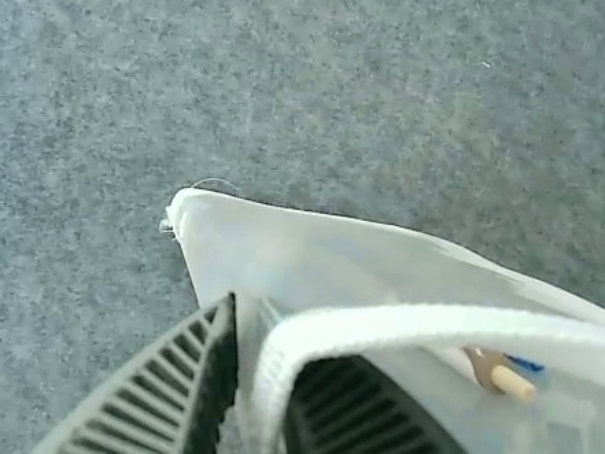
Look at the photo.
the surface at (6, 220) camera range	28.2 centimetres.
the surface at (442, 184) depth value	30.6 centimetres.
real distance the surface at (436, 76) to the surface at (233, 87)	10.1 centimetres.
the surface at (442, 184) to the surface at (502, 229) straight line	3.8 centimetres.
